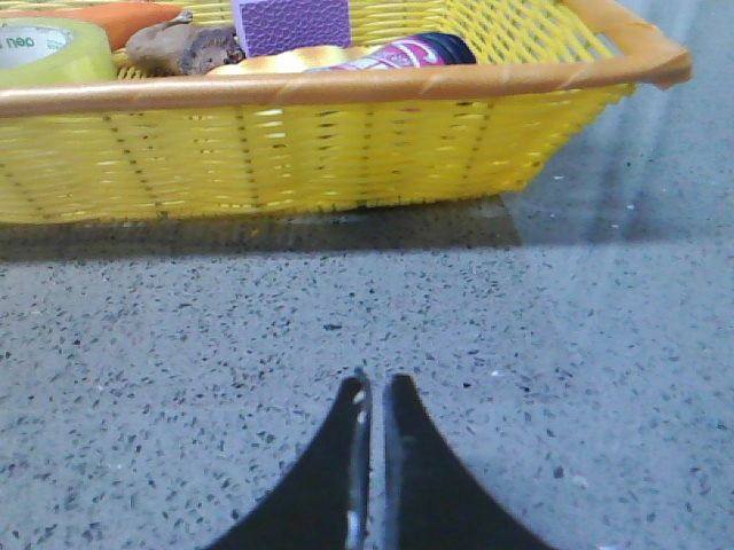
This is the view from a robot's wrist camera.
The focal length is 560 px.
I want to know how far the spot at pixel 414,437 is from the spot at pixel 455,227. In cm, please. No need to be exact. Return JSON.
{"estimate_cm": 18}
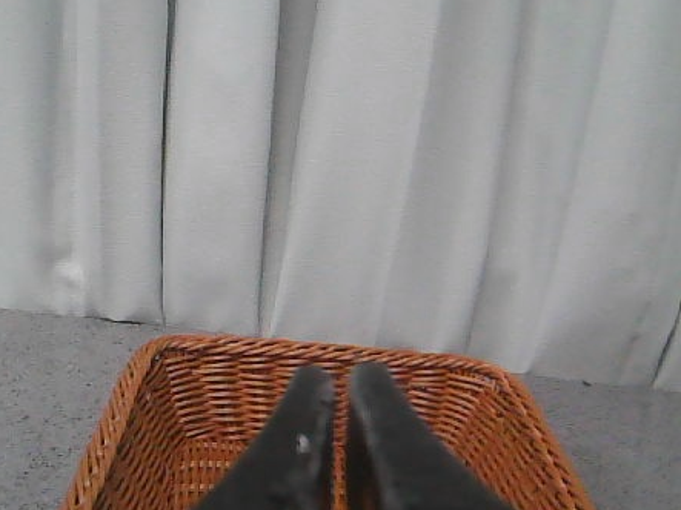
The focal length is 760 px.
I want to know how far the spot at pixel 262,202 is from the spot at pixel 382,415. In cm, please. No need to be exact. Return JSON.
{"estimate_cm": 52}
